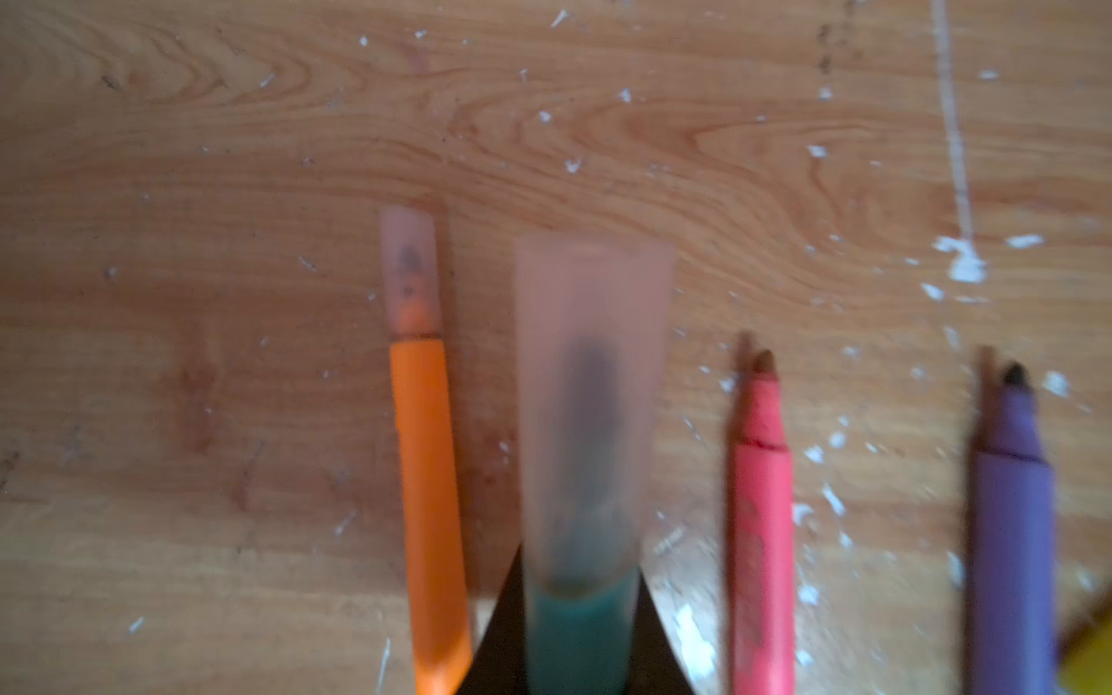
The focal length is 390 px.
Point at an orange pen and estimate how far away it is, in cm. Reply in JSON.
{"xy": [411, 285], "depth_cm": 11.1}
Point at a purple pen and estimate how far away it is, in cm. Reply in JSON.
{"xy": [1013, 476], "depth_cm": 11.0}
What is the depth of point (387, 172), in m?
0.125
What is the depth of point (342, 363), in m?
0.121
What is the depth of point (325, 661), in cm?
11.6
